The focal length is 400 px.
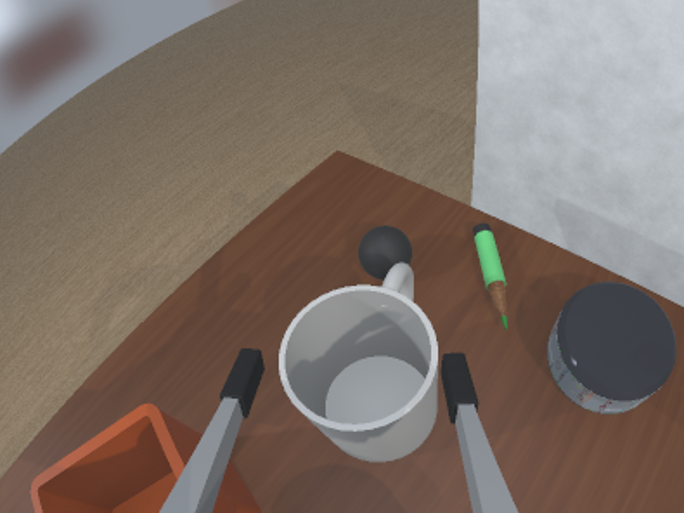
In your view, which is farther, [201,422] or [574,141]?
[574,141]

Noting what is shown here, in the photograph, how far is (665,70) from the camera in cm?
36.4

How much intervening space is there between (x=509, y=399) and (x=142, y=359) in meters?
0.277

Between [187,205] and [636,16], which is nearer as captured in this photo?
[636,16]

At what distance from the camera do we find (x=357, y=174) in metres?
0.387

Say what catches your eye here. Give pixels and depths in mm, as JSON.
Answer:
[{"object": "ball", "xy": [383, 250], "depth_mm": 275}, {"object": "bin", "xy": [127, 498], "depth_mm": 222}, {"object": "can", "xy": [612, 347], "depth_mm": 197}, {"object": "mug", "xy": [364, 368], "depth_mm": 259}, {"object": "marker", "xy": [490, 267], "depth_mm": 275}]

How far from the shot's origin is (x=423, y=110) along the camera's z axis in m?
1.891

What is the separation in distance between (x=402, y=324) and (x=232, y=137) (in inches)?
80.44

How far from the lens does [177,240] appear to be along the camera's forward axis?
162.0cm

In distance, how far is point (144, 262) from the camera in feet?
5.172

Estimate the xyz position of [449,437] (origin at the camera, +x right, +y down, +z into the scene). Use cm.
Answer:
(6.2, 11.1, 22.2)

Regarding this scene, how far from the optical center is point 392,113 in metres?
1.914

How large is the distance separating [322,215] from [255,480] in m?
0.226

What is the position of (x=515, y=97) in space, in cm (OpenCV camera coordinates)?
(27.9, -26.0, 58.0)

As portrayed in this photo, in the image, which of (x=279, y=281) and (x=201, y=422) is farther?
(x=279, y=281)

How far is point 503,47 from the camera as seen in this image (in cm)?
53.0

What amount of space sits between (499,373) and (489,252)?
91 millimetres

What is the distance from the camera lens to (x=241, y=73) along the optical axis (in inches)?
102.37
